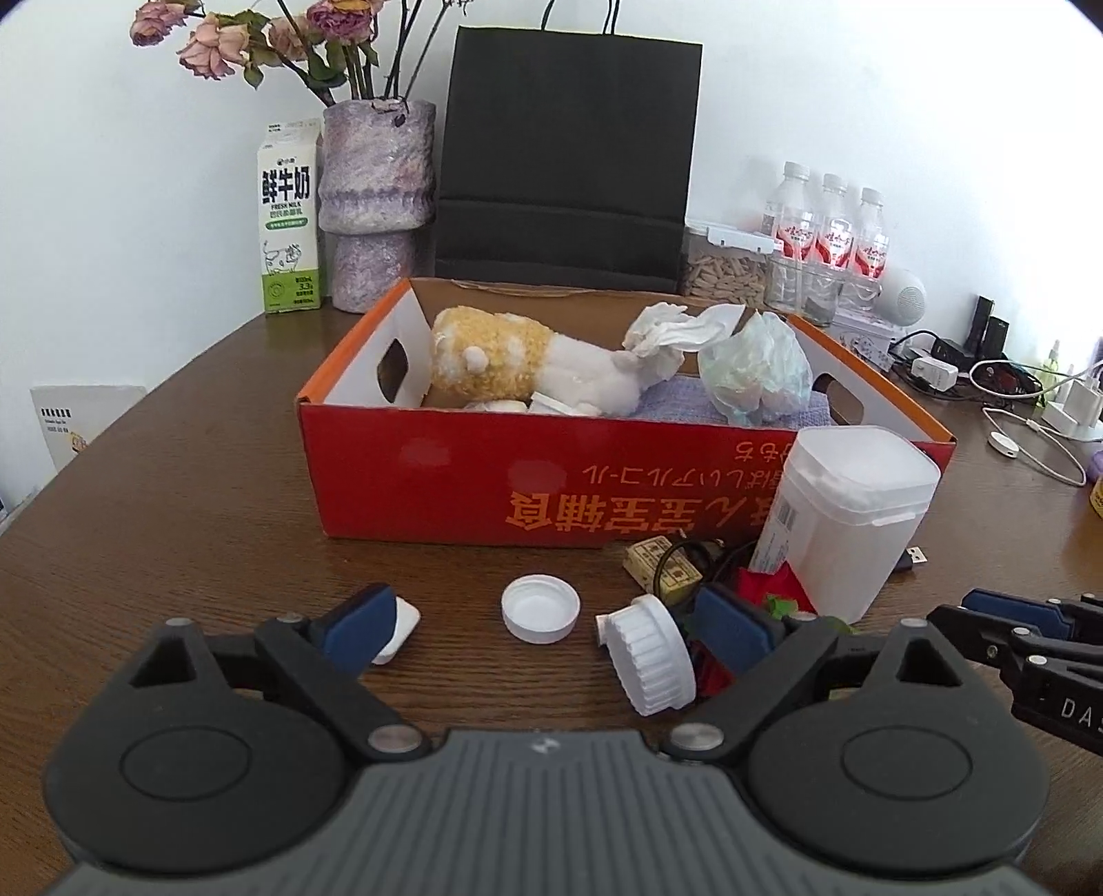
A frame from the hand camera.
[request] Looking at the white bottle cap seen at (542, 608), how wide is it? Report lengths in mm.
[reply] 30 millimeters
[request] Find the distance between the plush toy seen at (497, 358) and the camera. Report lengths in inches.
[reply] 11.1 inches
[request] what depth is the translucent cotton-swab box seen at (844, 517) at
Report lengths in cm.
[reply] 15.6 centimeters
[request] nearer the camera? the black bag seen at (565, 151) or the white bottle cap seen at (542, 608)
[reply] the white bottle cap
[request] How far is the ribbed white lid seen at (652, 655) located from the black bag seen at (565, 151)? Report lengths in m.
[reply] 0.479 meters
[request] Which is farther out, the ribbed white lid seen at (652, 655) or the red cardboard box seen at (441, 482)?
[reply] the red cardboard box
